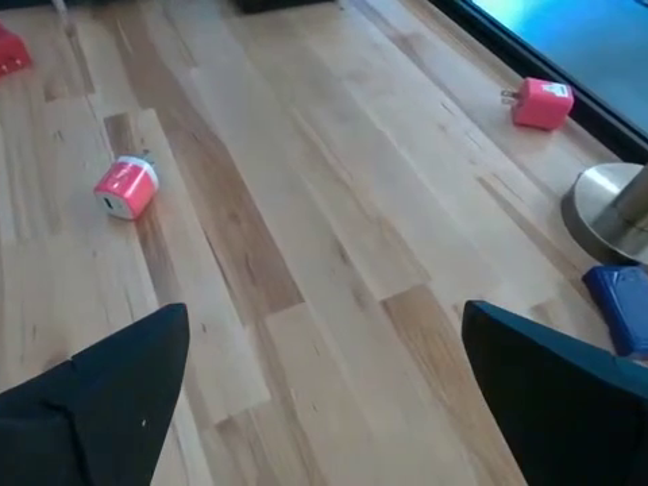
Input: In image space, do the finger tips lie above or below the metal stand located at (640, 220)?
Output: below
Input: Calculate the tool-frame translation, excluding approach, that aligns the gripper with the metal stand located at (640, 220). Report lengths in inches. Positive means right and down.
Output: 9.2, 1.5
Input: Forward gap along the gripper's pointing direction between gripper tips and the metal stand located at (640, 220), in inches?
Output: 7.8
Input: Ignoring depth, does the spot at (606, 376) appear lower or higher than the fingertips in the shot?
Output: lower
